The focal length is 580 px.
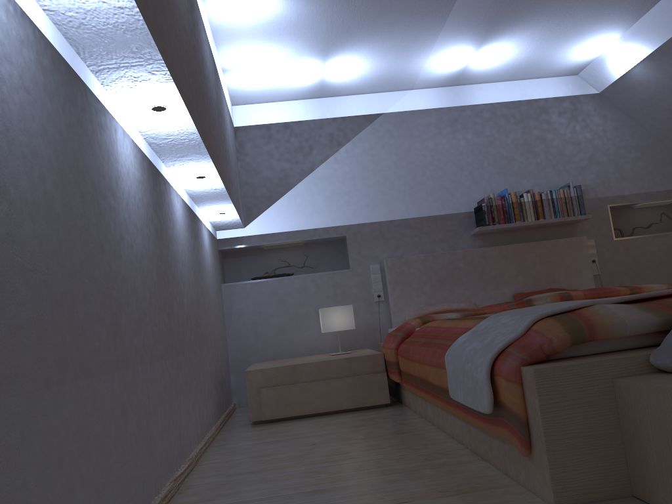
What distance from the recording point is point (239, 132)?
4691 millimetres

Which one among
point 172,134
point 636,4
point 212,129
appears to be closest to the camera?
point 172,134

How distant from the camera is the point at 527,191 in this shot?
4.64m

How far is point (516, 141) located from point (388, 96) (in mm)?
1126

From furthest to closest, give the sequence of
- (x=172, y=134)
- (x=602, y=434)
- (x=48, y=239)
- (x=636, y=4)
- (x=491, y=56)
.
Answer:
1. (x=491, y=56)
2. (x=636, y=4)
3. (x=172, y=134)
4. (x=602, y=434)
5. (x=48, y=239)

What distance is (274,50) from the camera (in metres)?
3.86

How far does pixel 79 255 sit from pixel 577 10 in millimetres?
3632

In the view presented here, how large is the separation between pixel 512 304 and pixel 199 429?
1.94 meters

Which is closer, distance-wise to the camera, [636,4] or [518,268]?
[636,4]

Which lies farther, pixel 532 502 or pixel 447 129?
pixel 447 129

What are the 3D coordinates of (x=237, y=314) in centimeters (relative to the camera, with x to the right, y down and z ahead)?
(-76, 48, 450)

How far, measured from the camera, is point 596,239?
4785 mm

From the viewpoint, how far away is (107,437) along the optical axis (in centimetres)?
152

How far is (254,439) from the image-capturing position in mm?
3024

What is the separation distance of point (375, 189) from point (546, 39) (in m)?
1.67

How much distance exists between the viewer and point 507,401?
1.65m

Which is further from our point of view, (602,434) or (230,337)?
(230,337)

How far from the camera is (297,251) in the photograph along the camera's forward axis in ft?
16.1

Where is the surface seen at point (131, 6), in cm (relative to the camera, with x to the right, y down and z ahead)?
(-51, -61, 144)

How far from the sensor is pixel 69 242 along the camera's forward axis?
141 cm

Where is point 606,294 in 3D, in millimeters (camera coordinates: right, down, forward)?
(1655, 259, 3567)

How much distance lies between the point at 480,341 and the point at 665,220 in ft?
13.3

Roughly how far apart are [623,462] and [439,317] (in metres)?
1.99
